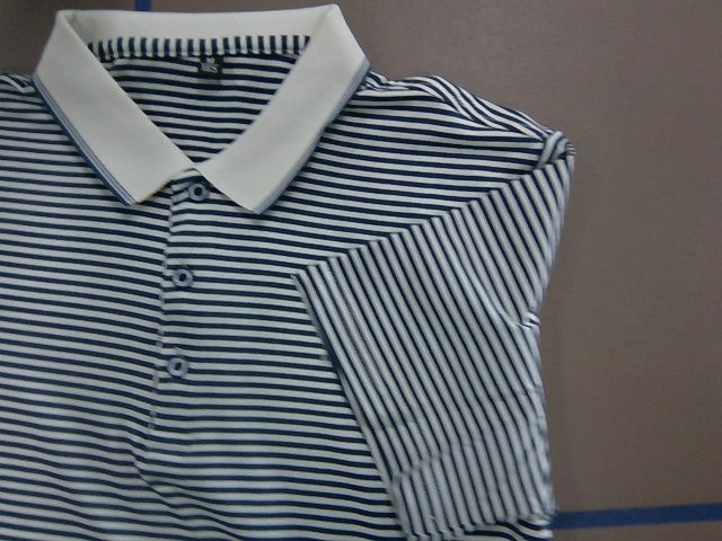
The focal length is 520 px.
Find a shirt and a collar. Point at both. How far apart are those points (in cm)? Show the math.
Shirt: at (276, 250), depth: about 29.8 cm
Collar: at (131, 154), depth: about 29.7 cm
Gap in the image plane: about 9.9 cm
Depth gap = 29.8 - 29.7 = 0.1 cm
Total distance = sqrt(gap in the image plane^2 + depth gap^2) = sqrt(9.9^2 + 0.1^2) = 9.9 cm
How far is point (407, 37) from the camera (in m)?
0.313
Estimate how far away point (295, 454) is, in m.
0.286
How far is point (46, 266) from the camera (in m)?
0.293
